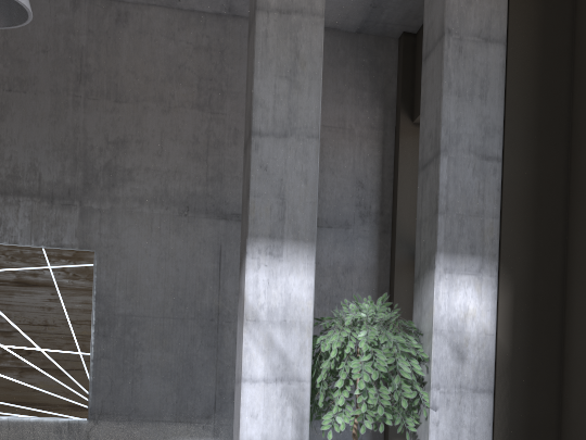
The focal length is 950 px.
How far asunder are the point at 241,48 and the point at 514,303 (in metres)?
4.58

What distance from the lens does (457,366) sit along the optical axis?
225 inches

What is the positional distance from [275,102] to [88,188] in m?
3.64

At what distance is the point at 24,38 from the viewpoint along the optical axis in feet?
30.3

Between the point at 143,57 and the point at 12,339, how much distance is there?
283 cm

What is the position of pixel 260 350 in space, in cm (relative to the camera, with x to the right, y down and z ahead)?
(-19, 75, 557)

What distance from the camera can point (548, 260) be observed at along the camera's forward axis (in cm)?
592

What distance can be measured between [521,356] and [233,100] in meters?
4.52

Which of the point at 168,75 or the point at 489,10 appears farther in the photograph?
the point at 168,75

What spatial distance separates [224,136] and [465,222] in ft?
12.7

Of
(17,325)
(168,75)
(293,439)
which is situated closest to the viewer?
(293,439)

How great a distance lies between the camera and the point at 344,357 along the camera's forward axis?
5753mm

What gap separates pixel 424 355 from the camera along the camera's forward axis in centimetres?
578

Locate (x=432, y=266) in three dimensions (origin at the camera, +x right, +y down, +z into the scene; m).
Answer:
(0.86, 0.28, 5.88)

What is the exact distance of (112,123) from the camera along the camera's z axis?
9.19m

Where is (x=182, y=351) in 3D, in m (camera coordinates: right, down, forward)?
(-1.02, 1.21, 8.87)

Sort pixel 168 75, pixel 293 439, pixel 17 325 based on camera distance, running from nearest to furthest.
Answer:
1. pixel 293 439
2. pixel 17 325
3. pixel 168 75

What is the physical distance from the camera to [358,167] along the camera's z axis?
9.44m

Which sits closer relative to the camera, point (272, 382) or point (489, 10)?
point (272, 382)

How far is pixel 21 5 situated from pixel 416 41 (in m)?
5.84

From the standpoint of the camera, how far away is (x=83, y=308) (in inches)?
346

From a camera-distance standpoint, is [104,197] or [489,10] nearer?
[489,10]

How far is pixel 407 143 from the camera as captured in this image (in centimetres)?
938
